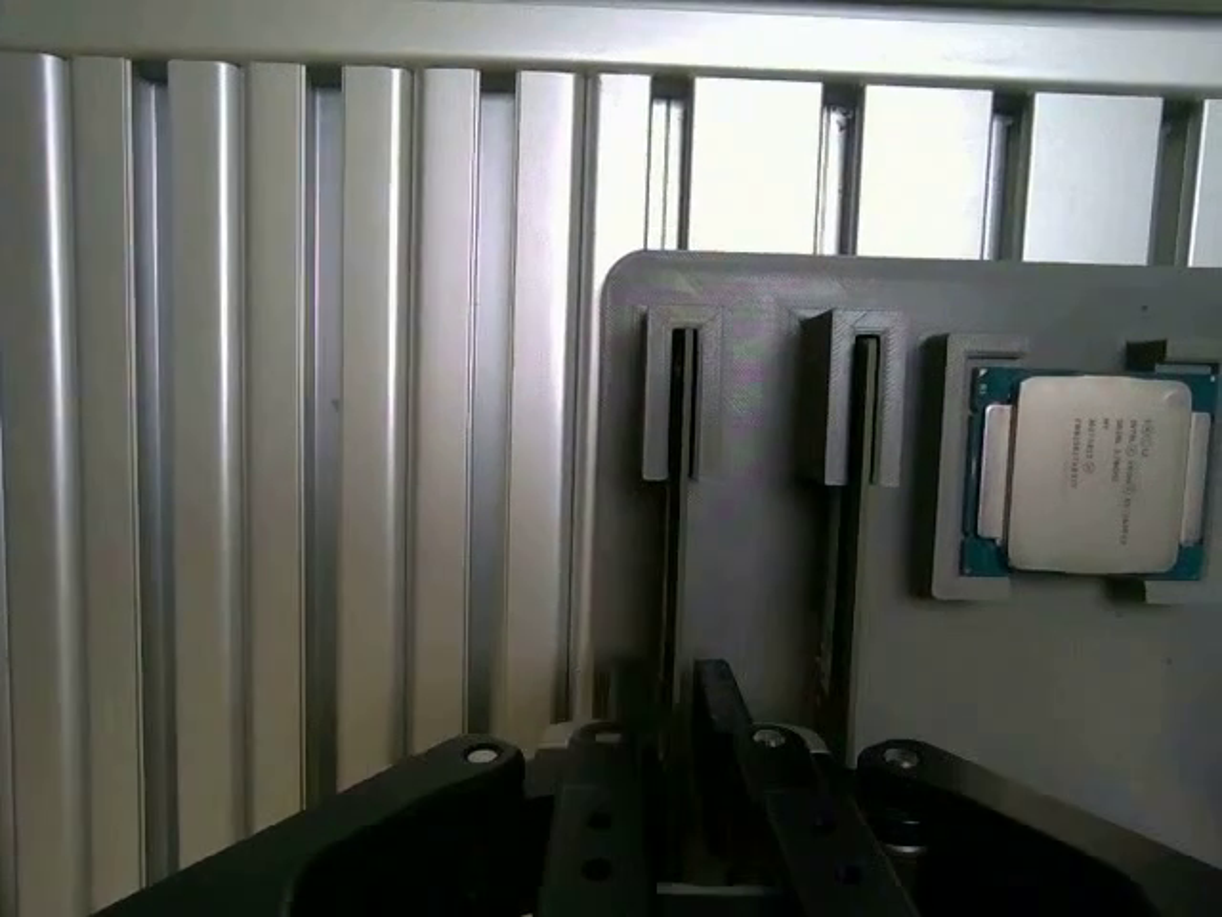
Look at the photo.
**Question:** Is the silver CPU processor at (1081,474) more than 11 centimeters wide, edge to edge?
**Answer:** no

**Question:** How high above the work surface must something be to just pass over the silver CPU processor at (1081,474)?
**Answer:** about 2.3 centimeters

